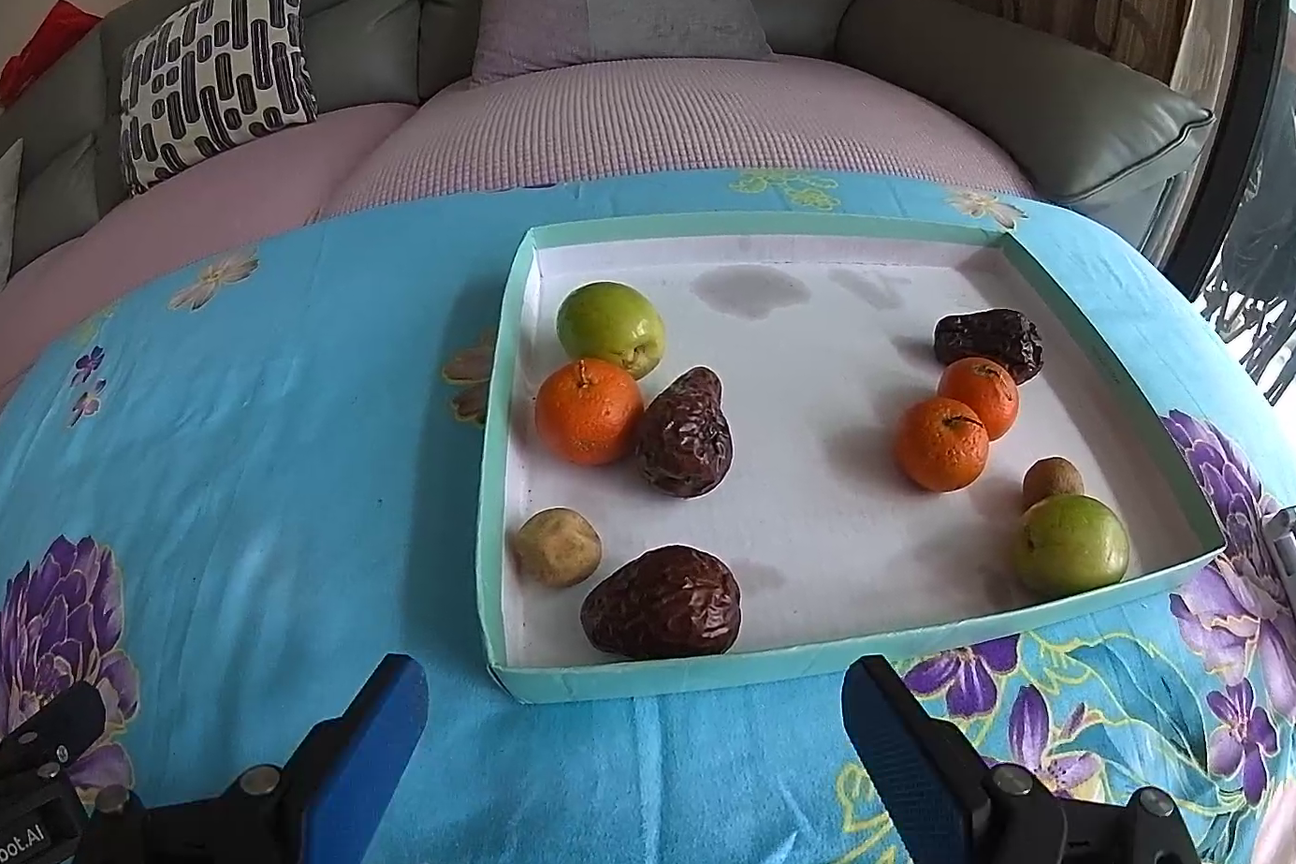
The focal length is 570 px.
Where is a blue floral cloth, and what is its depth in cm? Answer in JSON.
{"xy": [220, 502], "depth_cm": 21.5}
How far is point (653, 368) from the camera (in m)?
0.226
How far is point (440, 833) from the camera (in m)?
0.140
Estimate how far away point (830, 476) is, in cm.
20.4
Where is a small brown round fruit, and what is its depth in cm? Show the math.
Location: (558, 549)
Edge pixels: (529, 520), (586, 578)
Size in pixels = √((586 - 529)² + (578 - 520)²) = 81 px
Actual size ≈ 2.5 cm
Distance from the camera = focal length · actual size / size in pixels = 570 · 2.5 / 81 = 17.6 cm
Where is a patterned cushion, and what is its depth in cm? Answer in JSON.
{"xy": [246, 93], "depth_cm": 54.3}
